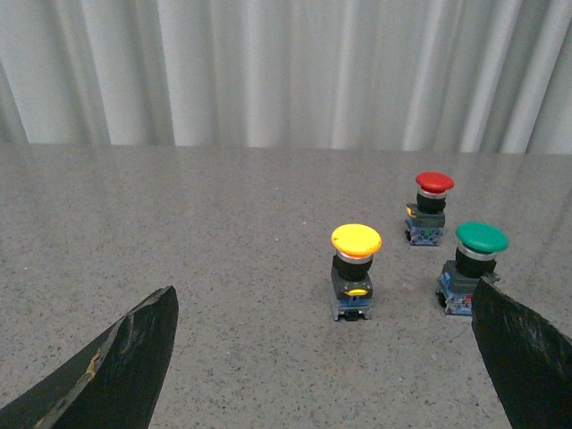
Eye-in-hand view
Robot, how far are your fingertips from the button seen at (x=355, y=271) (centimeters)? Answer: About 17.6 cm from the button seen at (x=355, y=271).
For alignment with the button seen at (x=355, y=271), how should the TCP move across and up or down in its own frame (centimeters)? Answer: Move the gripper 4.3 cm right and 10.3 cm down.
